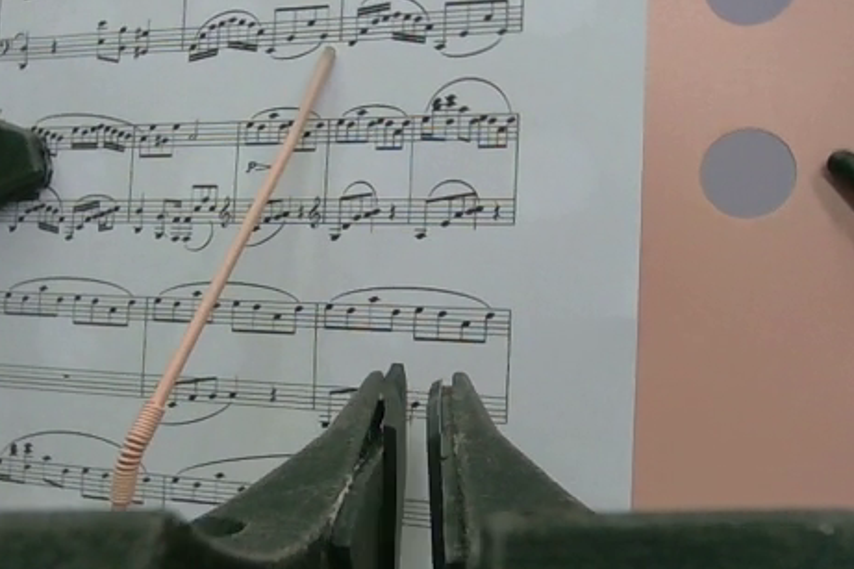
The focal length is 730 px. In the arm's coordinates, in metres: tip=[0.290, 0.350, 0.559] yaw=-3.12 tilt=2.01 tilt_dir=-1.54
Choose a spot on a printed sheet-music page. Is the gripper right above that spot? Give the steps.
Printed sheet-music page: pixel (132, 0)
Where the gripper would land: (428, 534)
Offset right in the picture ~ -0.080 m
Offset up in the picture ~ 0.081 m
Picture right, in the arm's axes = (cos(yaw), sin(yaw)) = (cos(-3.12), sin(-3.12)) = (-1.000, -0.022)
Picture up, in the arm's axes = (-sin(yaw), cos(yaw)) = (0.022, -1.000)
Move = offset right * picture right + offset up * picture up = -0.080 * (-1.000, -0.022) + 0.081 * (0.022, -1.000) = (0.082, -0.079) m
Target = tip + move = (0.290, 0.350) + (0.082, -0.079) = (0.372, 0.271) m
Distance to move = sqrt(0.082**2 + (-0.079)**2) = 0.114 m
Lined up (within 0.02 m)? 0.114 >= 0.02, so no
